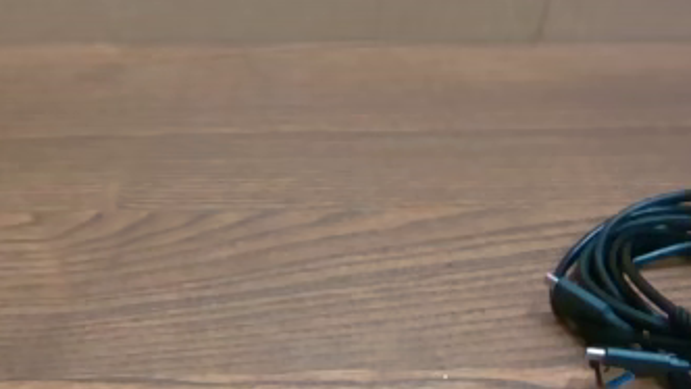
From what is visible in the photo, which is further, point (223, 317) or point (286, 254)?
point (286, 254)

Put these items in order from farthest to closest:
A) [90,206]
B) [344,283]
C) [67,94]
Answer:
[67,94]
[90,206]
[344,283]

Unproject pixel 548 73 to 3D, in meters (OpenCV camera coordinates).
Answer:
(0.159, -0.096, 0.586)

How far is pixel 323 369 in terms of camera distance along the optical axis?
11.47 inches

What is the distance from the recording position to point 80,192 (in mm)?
378

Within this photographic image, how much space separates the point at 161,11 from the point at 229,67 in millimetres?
85

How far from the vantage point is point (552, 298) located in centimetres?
33.1

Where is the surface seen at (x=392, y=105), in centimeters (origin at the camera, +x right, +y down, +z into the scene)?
(3.1, -6.5, 51.1)

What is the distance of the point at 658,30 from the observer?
26.26 inches

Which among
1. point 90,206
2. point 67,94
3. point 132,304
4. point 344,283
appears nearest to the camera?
point 132,304

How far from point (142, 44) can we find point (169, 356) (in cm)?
35.9

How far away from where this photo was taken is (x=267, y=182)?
408mm

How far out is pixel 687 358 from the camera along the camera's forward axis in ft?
0.954

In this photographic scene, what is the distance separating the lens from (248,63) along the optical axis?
55.0 centimetres

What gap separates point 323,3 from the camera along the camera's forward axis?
0.589 m

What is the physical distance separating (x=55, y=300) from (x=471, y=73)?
15.14 inches

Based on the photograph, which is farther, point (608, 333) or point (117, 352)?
point (608, 333)

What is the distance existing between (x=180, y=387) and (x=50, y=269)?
0.337 feet

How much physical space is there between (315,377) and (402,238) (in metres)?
0.114

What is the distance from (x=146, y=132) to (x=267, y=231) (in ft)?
0.442

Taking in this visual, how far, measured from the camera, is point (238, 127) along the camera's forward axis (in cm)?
46.2

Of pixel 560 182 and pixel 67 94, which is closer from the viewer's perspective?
pixel 560 182

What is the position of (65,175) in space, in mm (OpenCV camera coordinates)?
(-170, -12, 391)
